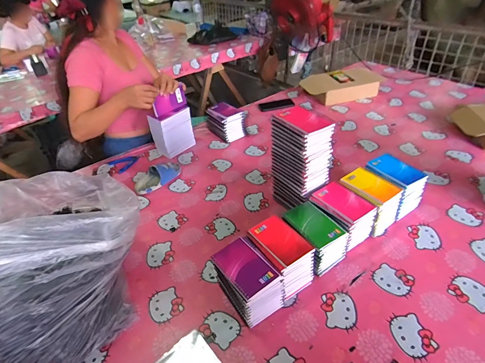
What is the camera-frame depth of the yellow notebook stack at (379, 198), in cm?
83.2
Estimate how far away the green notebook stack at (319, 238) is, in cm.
75.4
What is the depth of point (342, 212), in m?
0.746
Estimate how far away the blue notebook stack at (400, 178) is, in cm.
87.4
